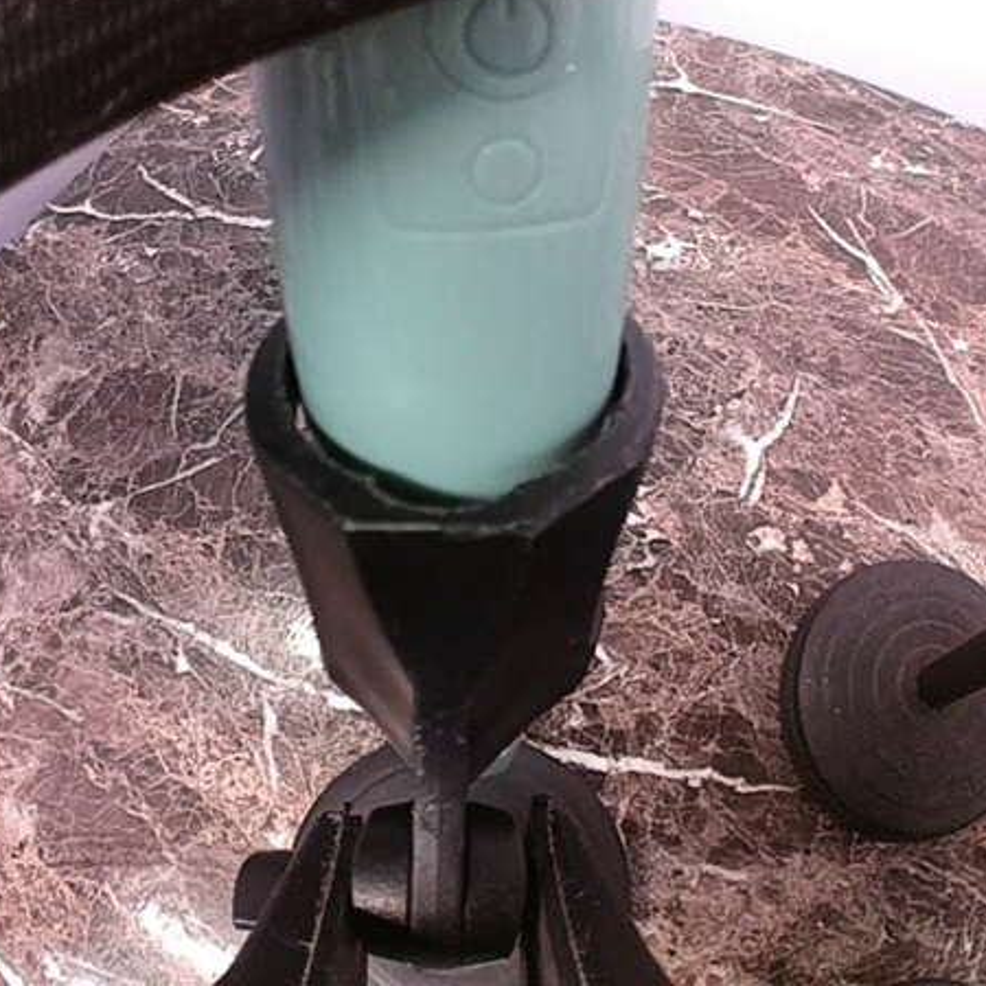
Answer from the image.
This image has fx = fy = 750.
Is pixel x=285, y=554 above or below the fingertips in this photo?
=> Above
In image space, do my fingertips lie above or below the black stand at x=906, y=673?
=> Below
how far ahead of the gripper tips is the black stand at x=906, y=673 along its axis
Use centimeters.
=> ~11.2 cm
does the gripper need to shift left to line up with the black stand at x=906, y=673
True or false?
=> False
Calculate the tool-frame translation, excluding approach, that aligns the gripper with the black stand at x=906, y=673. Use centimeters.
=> 16.7 cm to the right / 8.0 cm down
